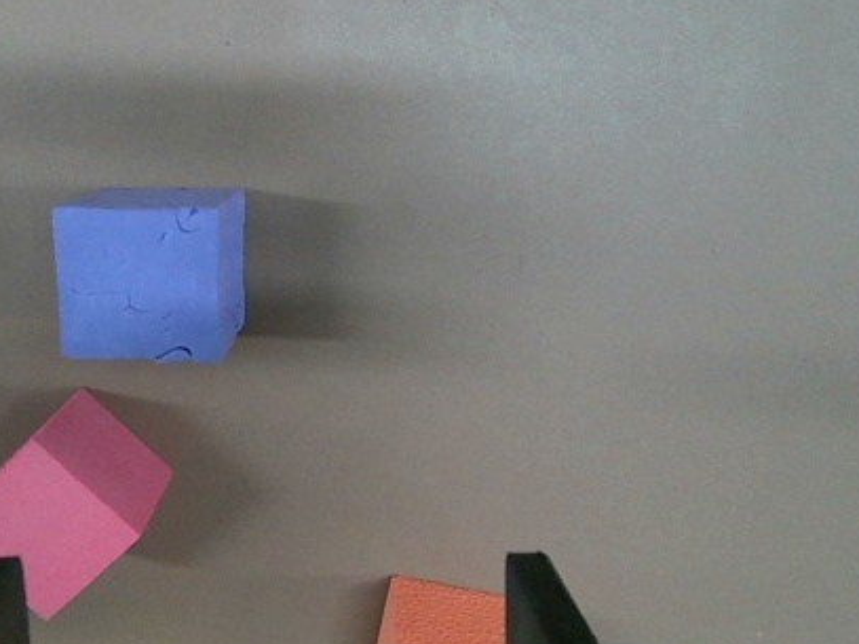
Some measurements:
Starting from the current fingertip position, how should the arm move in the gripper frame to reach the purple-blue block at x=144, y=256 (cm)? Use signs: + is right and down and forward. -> -5.3, -4.8, +14.5
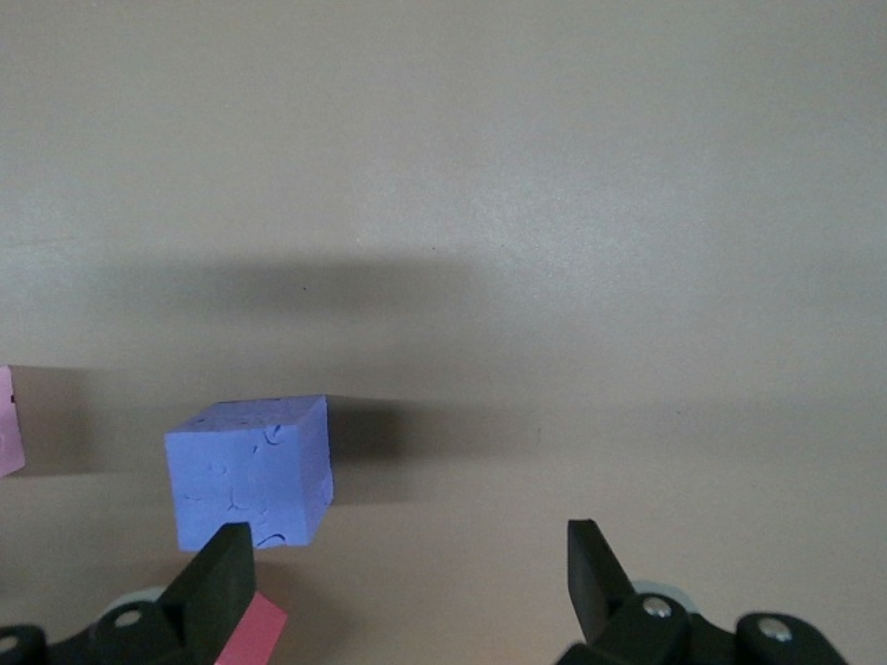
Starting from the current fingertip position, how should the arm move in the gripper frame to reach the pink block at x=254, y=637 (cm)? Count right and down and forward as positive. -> -9.2, +11.9, +11.3
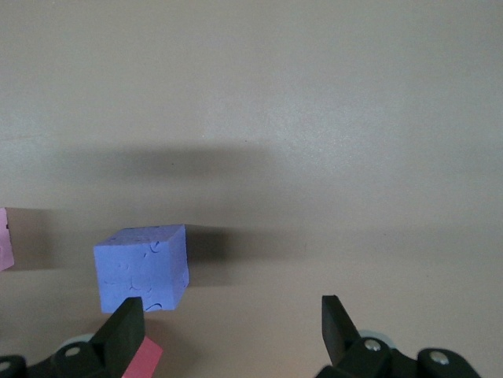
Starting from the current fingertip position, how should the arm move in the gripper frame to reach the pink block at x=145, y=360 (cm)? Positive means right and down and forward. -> -9.2, +11.9, +11.7
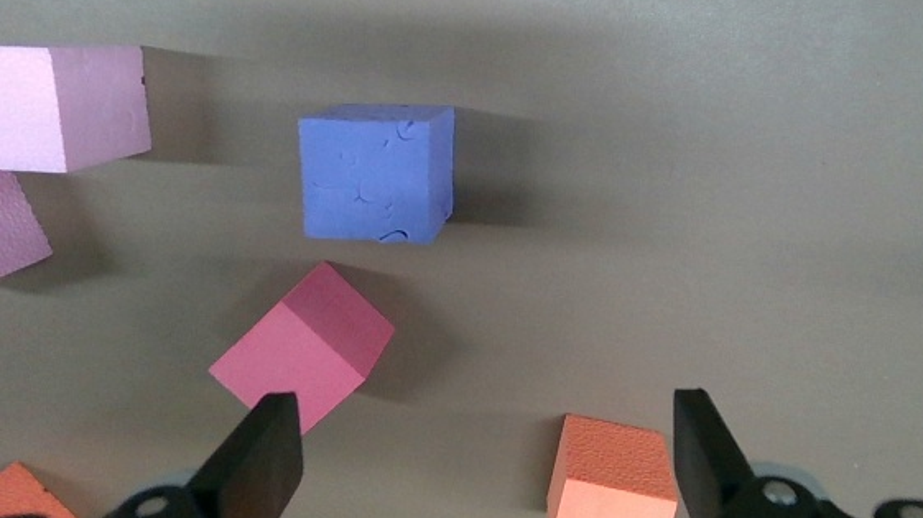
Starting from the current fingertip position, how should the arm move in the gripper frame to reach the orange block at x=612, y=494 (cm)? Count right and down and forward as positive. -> +5.5, +12.7, +15.0
